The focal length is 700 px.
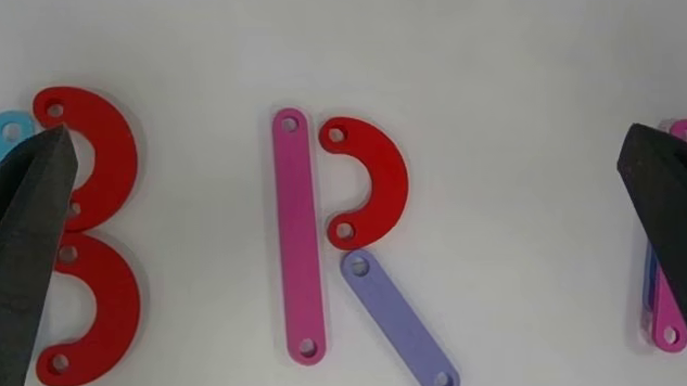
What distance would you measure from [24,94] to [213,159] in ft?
0.33

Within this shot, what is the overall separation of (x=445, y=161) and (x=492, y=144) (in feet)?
0.10

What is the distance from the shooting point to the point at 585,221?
0.39m

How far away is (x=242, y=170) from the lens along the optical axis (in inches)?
14.01

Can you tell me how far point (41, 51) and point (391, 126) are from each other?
0.18m

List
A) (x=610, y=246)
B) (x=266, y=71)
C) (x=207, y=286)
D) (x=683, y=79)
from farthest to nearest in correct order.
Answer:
(x=683, y=79)
(x=610, y=246)
(x=266, y=71)
(x=207, y=286)

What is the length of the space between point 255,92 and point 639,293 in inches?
9.25

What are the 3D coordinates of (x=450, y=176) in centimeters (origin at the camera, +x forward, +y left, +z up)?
(38.1, -5.7, 0.9)

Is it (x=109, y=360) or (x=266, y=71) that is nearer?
(x=109, y=360)

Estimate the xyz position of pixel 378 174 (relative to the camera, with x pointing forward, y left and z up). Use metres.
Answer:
(0.369, -0.018, 0.010)

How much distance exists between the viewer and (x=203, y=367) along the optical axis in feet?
1.10

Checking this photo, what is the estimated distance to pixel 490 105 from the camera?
393 millimetres

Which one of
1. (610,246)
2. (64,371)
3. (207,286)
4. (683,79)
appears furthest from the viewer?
(683,79)

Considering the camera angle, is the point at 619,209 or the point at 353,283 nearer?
the point at 353,283

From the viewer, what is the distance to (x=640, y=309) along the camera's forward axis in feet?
1.28

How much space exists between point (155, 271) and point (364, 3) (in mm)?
184

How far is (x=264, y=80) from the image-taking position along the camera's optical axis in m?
0.37

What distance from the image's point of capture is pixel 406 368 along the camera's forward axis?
0.36 m

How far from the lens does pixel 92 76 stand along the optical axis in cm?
34.8

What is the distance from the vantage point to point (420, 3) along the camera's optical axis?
39.6 centimetres

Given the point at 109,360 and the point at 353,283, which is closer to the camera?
the point at 109,360

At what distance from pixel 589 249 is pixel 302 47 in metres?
0.19

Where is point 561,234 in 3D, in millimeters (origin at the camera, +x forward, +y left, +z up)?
(389, -118, -22)
